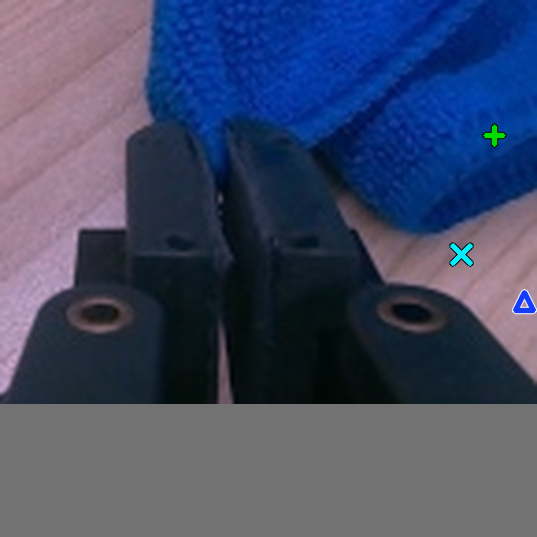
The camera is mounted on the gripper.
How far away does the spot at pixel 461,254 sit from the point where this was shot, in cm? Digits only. 14
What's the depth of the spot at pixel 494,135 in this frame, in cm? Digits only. 10
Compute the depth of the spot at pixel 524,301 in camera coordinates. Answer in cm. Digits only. 13
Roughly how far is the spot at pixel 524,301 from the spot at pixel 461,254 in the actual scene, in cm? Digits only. 1
